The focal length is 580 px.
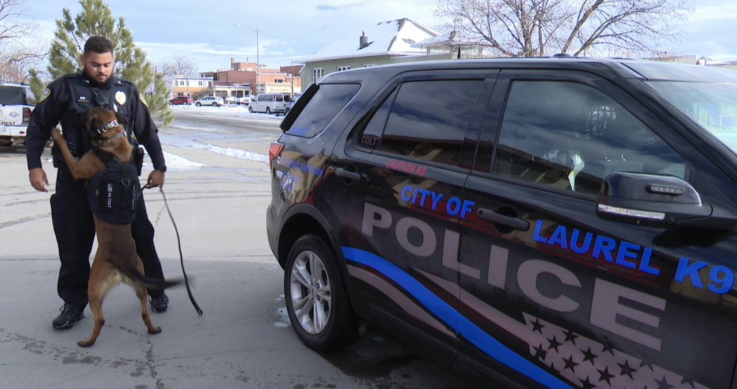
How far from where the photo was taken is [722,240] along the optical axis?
1.71 metres

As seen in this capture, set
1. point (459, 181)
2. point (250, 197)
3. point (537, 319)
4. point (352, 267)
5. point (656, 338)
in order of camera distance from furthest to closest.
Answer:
1. point (250, 197)
2. point (352, 267)
3. point (459, 181)
4. point (537, 319)
5. point (656, 338)

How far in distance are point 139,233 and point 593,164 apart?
3.12 m

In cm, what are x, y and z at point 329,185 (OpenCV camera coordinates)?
(-23, -5, 334)

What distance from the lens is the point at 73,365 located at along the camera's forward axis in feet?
11.1

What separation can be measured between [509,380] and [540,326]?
0.95 ft

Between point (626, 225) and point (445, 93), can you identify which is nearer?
point (626, 225)

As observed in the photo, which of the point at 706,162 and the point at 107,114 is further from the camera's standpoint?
the point at 107,114

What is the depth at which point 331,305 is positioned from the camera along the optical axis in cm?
340

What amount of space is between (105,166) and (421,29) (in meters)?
47.4

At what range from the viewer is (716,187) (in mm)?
1801

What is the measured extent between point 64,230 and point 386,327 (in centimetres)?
233

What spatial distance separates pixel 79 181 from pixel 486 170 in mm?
2750

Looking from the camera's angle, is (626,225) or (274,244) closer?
(626,225)

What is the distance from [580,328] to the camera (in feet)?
6.65

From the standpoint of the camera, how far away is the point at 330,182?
3332 mm

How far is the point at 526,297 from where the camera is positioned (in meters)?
2.20

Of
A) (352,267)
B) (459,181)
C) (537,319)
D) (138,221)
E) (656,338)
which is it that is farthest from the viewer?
(138,221)

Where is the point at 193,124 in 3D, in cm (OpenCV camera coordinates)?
(-987, -395, 3247)

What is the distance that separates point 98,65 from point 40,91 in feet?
37.5

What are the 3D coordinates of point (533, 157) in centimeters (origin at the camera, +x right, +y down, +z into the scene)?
(69, -15, 239)

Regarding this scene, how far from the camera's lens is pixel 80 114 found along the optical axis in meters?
3.56

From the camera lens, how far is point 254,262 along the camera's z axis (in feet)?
18.1
